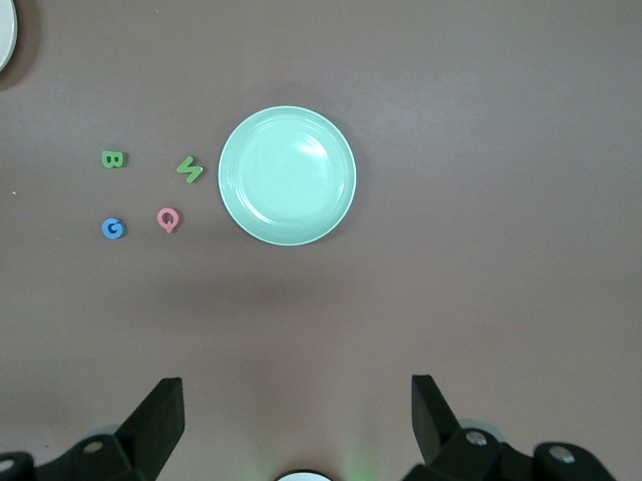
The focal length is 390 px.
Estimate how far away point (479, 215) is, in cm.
58.3
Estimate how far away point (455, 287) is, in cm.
60.5
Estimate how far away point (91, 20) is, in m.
0.548
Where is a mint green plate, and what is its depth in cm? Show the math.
Pixel: (286, 167)
Edge pixels: (287, 106), (287, 245)
Size in the image = 245 - 106 = 139 px
True size ≈ 19.7 cm
Depth = focal length · true size / size in the image = 390 · 19.7 / 139 = 55.3 cm
